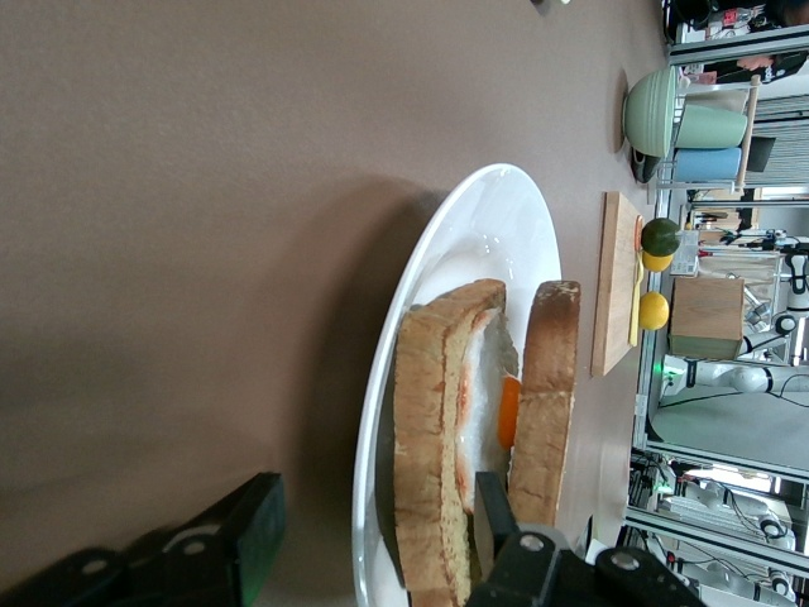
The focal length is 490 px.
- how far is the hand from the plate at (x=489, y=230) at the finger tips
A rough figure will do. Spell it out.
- five inches
